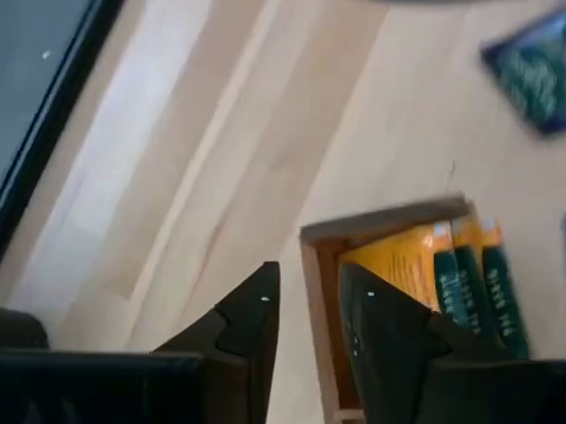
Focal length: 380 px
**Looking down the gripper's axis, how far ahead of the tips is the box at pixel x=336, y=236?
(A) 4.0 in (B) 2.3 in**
B

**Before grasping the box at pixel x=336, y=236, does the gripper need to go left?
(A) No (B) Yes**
A

